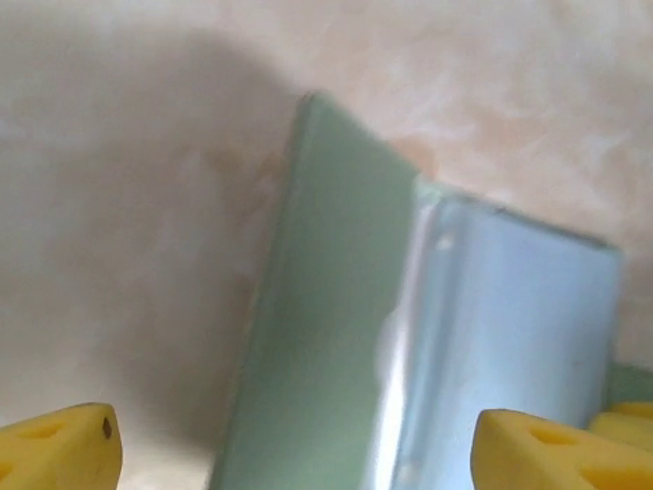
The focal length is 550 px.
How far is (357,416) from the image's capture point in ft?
0.493

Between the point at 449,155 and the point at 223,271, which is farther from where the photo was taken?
the point at 449,155

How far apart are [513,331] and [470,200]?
0.148ft

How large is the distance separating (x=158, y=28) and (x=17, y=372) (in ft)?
0.306

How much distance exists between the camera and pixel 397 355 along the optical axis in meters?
0.161

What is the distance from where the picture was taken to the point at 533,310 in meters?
0.188

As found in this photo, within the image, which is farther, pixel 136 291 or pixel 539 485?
pixel 136 291

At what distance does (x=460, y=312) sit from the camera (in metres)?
0.176

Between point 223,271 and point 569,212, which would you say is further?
point 569,212

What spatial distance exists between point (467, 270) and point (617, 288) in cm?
7.4

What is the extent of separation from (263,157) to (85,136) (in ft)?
0.155

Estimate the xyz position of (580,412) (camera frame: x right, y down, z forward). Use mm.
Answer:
(87, 57, 193)

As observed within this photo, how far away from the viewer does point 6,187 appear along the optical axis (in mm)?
125

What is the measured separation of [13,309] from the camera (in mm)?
125

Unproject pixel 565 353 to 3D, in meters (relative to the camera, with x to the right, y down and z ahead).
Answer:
(0.081, 0.037, 0.192)

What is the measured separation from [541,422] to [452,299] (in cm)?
9.0

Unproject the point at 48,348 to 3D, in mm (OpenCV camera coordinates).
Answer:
(-67, 25, 128)

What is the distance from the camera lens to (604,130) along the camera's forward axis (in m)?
0.218

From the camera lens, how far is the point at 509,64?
197 millimetres

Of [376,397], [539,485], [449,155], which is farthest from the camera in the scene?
[449,155]

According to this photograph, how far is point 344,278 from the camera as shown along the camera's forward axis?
140mm

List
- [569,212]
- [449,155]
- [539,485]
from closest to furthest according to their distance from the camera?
[539,485] → [449,155] → [569,212]
